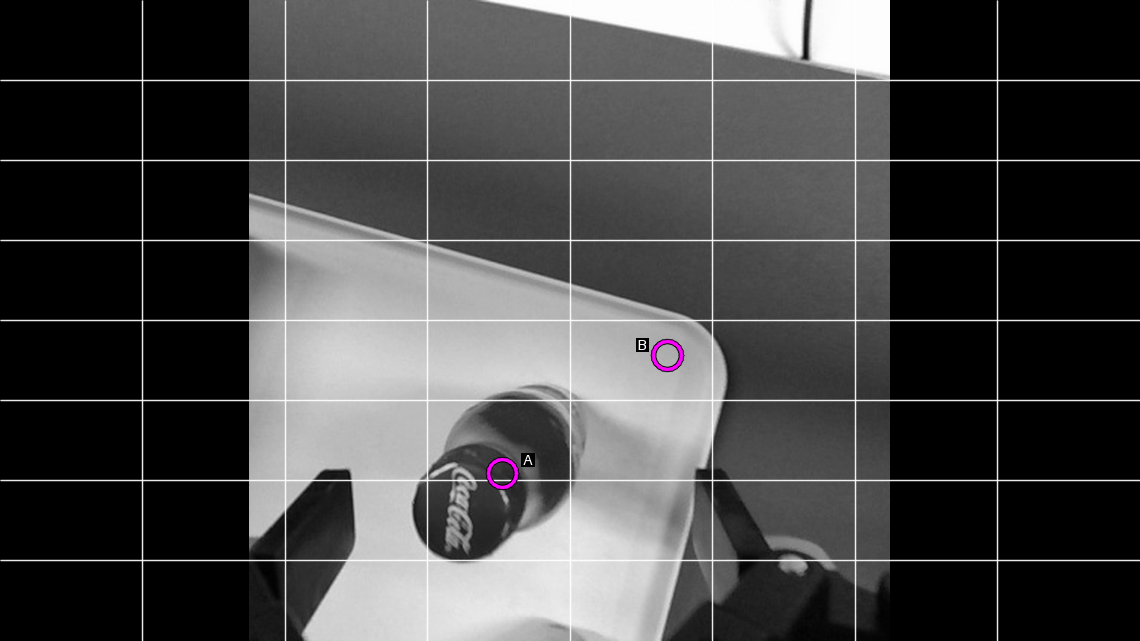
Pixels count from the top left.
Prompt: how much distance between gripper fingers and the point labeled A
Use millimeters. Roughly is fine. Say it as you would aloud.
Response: Fifteen millimetres

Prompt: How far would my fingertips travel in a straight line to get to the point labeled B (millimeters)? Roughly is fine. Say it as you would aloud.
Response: One hundred ninety-one millimetres

